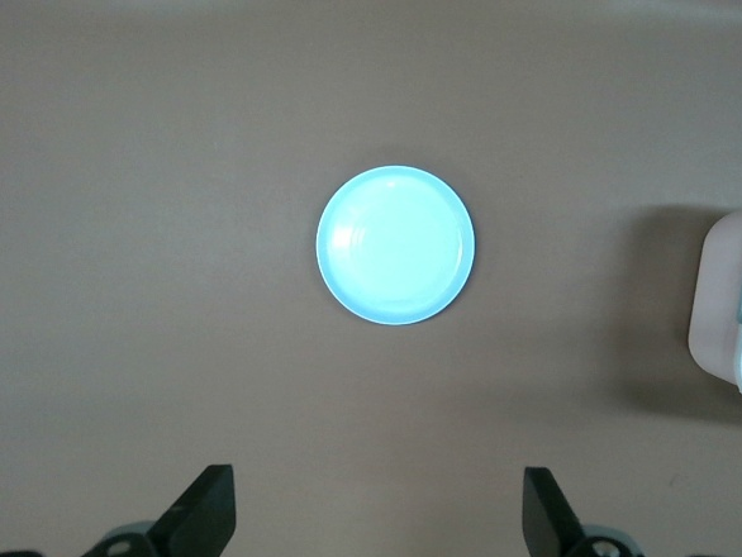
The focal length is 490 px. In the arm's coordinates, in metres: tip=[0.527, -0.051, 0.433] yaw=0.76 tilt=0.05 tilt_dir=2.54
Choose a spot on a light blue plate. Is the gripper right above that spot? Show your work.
Light blue plate: at (395, 243)
Going straight down, the gripper lands at: (405, 346)
Offset right in the picture ≈ -0.010 m
Offset up in the picture ≈ 0.125 m
Picture right, in the arm's axes = (cos(yaw), sin(yaw)) = (cos(0.76), sin(0.76)) = (0.725, 0.689)
Picture up, in the arm's axes = (-sin(yaw), cos(yaw)) = (-0.689, 0.725)
Move = offset right * picture right + offset up * picture up = -0.010 * (0.725, 0.689) + 0.125 * (-0.689, 0.725) = (-0.093, 0.084) m
Target = tip + move = (0.527, -0.051) + (-0.093, 0.084) = (0.434, 0.033) m
Length of the move = sqrt((-0.093)^2 + 0.084^2) = 0.125 m
Lined up (within 0.02 m)? 0.125 >= 0.02, so no
